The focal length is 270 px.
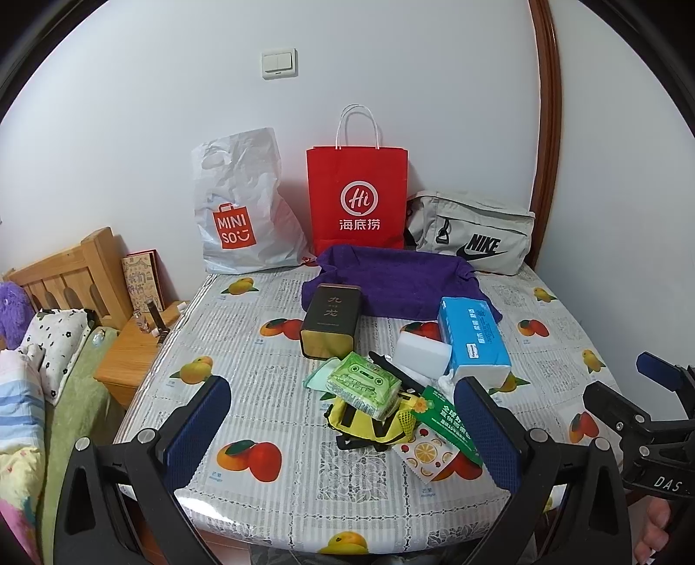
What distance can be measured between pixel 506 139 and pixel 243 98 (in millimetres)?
763

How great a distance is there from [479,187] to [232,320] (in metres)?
0.77

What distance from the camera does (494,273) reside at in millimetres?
633

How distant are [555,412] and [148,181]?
113.1cm

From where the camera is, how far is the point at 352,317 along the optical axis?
1.306 ft

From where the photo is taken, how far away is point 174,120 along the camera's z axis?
1.685 ft

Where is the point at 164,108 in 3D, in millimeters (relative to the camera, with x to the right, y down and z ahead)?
(-514, -560, 483)

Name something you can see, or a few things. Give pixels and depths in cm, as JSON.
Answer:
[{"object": "purple towel", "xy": [391, 283], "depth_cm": 57.9}, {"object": "dark tin", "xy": [332, 321], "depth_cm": 38.8}, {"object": "white plastic bag", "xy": [245, 208], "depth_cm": 49.6}, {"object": "red paper bag", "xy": [358, 195], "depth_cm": 58.2}, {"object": "yellow pouch", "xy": [360, 427], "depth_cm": 29.7}, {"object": "green tissue packet", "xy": [362, 384], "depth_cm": 29.1}]

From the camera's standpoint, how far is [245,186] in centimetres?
47.9

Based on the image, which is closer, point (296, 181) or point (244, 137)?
point (244, 137)

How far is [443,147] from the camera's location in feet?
2.03

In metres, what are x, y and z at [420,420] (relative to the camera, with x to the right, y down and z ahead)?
(0.091, 0.141, 0.285)

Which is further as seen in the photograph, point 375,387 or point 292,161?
point 292,161

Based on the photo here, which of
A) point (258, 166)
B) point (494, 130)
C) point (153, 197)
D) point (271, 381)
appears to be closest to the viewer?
point (271, 381)

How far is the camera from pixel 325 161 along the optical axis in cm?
53.3

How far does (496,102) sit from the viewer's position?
1.705 ft

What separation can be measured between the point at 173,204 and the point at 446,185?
825 mm

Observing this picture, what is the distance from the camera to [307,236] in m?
0.72
